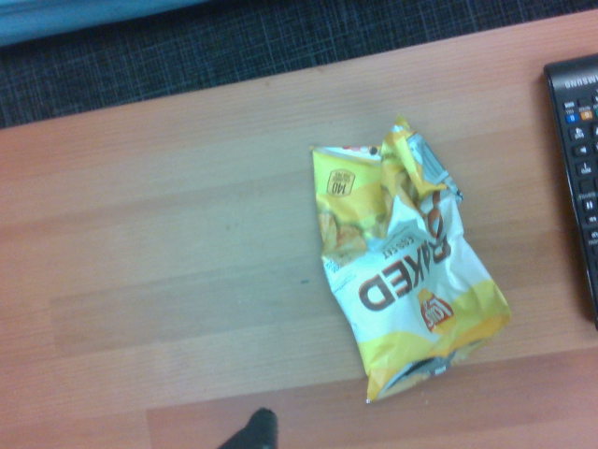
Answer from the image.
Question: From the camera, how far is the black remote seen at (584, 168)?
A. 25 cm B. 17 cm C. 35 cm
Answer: C. 35 cm

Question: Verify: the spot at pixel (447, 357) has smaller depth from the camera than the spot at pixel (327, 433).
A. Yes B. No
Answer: A. Yes

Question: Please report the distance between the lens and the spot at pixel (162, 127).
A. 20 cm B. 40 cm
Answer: B. 40 cm

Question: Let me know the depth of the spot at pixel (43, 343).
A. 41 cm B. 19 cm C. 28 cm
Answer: A. 41 cm

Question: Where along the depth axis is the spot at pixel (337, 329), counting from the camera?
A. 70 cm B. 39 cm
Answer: B. 39 cm

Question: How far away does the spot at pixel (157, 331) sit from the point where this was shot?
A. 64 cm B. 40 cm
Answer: B. 40 cm

